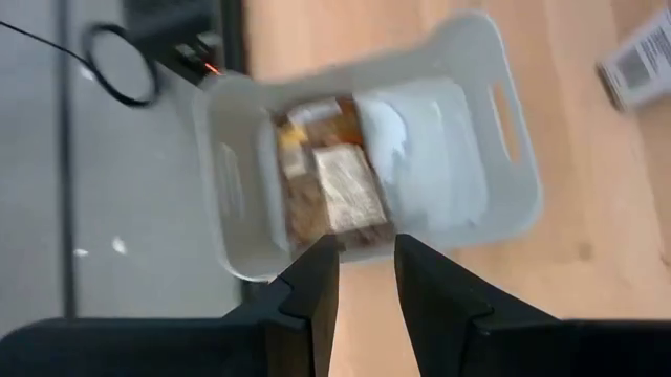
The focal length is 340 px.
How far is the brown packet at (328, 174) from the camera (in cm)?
27.4
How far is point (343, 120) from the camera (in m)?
0.267
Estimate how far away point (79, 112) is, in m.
1.353
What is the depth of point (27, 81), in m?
1.417
